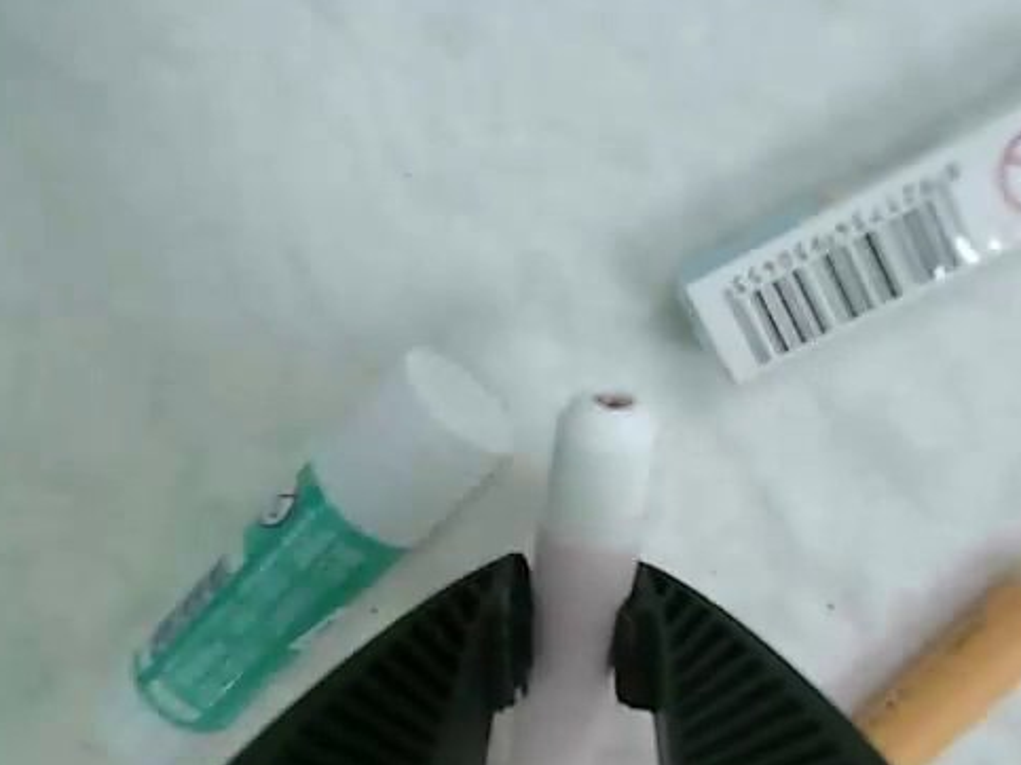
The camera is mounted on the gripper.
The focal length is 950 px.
[request] Looking at the barcode label at (789, 303), how wide is it? Tell me briefly.
[reply] The physical width of the barcode label at (789, 303) comes out to 1.1 cm.
[request] How much length does the barcode label at (789, 303) have? Tell me briefly.
[reply] Tip to tip, the barcode label at (789, 303) measures about 3.2 cm.
[request] Give me the depth of the barcode label at (789, 303). Tell me briefly.
[reply] Relative to the camera, the barcode label at (789, 303) sits at a depth of 13.1 cm.
